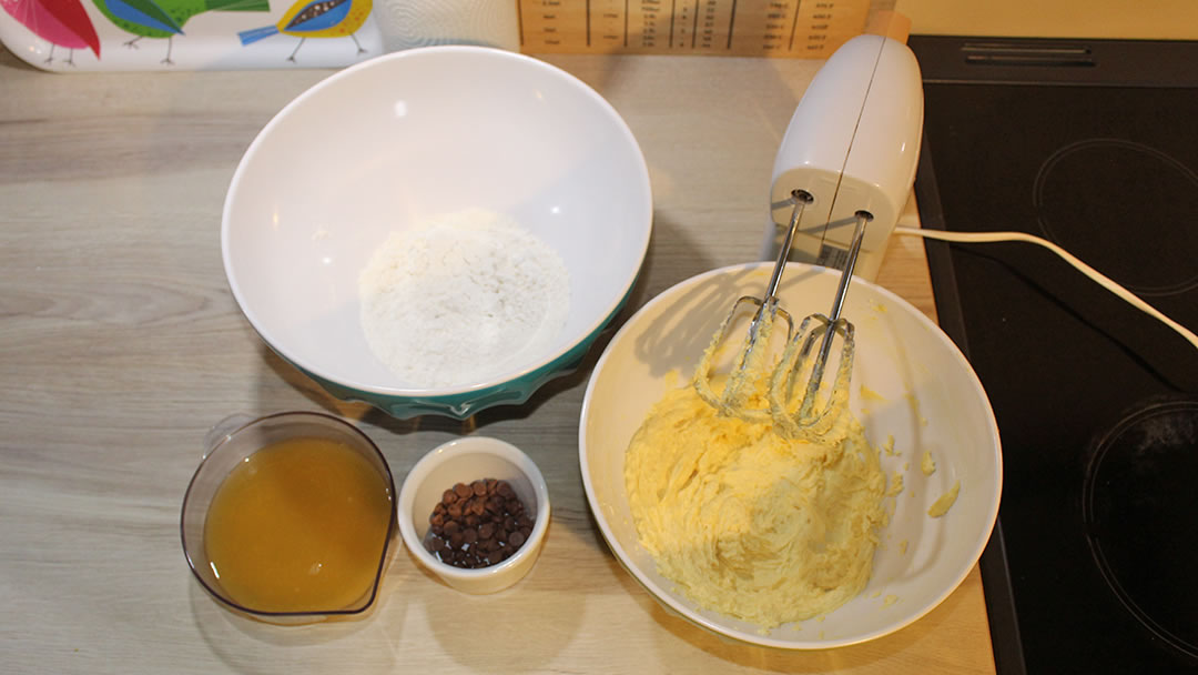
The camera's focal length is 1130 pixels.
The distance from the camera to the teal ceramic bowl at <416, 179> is 79.1 centimetres.
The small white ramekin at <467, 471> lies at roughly 66.6 centimetres from the camera.
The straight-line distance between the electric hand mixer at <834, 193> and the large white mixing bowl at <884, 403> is 14.8 centimetres.
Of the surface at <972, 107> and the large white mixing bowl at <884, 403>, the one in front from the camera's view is the large white mixing bowl at <884, 403>.
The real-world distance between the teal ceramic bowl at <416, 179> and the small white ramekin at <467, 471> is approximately 23.4 centimetres.
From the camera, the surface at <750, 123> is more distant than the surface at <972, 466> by 19.4 centimetres.
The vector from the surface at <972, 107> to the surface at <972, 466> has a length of 32.0 centimetres.
